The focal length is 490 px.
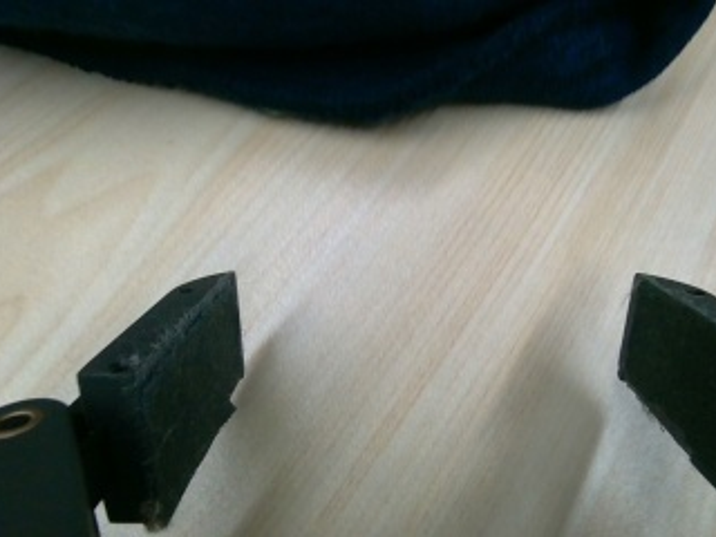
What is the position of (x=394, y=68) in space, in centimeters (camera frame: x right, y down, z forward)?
(1.0, -5.4, 13.1)

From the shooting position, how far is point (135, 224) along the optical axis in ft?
0.412

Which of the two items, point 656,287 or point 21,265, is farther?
point 21,265

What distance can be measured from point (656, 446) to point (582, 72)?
0.321ft

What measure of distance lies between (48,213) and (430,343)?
101 millimetres

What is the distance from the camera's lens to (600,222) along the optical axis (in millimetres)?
124

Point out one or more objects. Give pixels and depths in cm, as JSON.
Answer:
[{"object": "garment", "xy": [341, 57], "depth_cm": 13.4}]

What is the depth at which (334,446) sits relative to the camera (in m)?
0.103

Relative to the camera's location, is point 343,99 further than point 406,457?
Yes

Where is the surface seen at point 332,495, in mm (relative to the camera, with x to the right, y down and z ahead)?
(-5, 46, 99)

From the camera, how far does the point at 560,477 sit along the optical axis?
0.325 feet

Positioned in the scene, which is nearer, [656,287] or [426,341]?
[656,287]

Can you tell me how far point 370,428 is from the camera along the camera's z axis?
0.342 feet

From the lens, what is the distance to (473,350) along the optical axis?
4.36 inches

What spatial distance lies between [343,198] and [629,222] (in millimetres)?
76

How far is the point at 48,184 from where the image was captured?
13.1cm

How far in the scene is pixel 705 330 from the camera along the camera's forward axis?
0.230ft

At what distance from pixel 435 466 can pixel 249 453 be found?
0.128 feet
